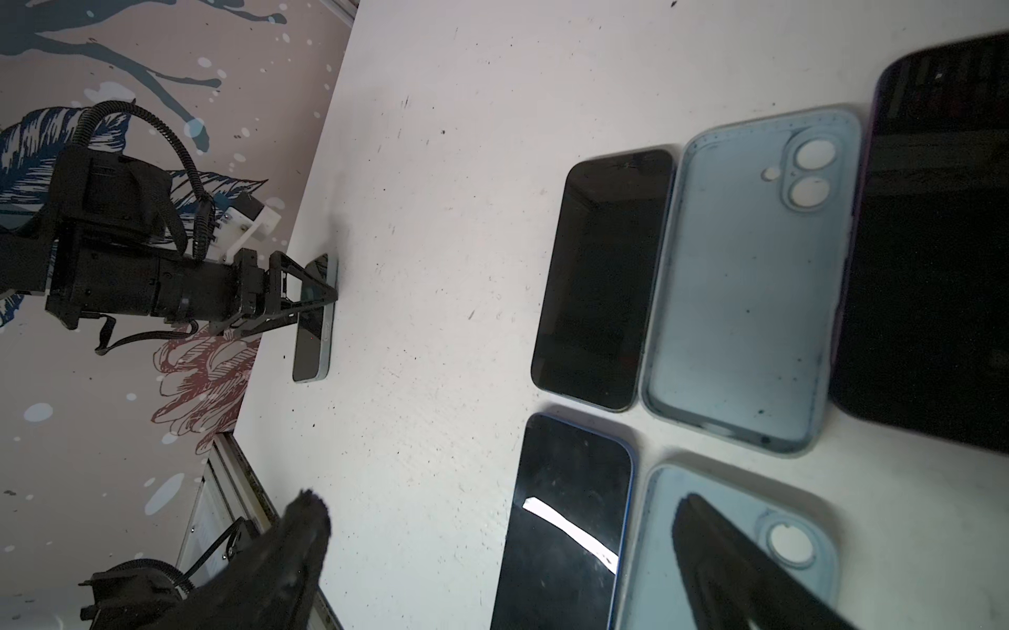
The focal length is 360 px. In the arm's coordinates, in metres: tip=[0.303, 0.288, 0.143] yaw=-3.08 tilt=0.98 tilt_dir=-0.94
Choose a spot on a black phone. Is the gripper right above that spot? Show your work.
Black phone: pixel (923, 342)
Where the gripper would land: (645, 470)
Offset right in the image ≈ 0.109 m
Offset up in the image ≈ 0.047 m
Image right, in the arm's axes = (cos(yaw), sin(yaw)) = (cos(-3.08), sin(-3.08)) = (-0.998, -0.062)
Image up, in the arm's axes = (-sin(yaw), cos(yaw)) = (0.062, -0.998)
Move = offset right · image right + offset up · image up = 0.109 · (-0.998, -0.062) + 0.047 · (0.062, -0.998) = (-0.106, -0.054) m
Target = tip + move = (0.303, 0.288) + (-0.106, -0.054) = (0.197, 0.234) m
Length of the move = √((-0.106)² + (-0.054)²) = 0.119 m
Lined up (within 0.02 m)? 0.119 ≥ 0.02, so no
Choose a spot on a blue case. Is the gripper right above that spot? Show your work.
Blue case: pixel (737, 361)
Where the gripper would land: (645, 470)
Offset right in the image ≈ 0.049 m
Offset up in the image ≈ 0.048 m
Image right, in the arm's axes = (cos(yaw), sin(yaw)) = (cos(-3.08), sin(-3.08)) = (-0.998, -0.062)
Image up, in the arm's axes = (-sin(yaw), cos(yaw)) = (0.062, -0.998)
Move = offset right · image right + offset up · image up = 0.049 · (-0.998, -0.062) + 0.048 · (0.062, -0.998) = (-0.046, -0.051) m
Target = tip + move = (0.303, 0.288) + (-0.046, -0.051) = (0.257, 0.237) m
Length of the move = √((-0.046)² + (-0.051)²) = 0.069 m
Lined up (within 0.02 m)? 0.069 ≥ 0.02, so no
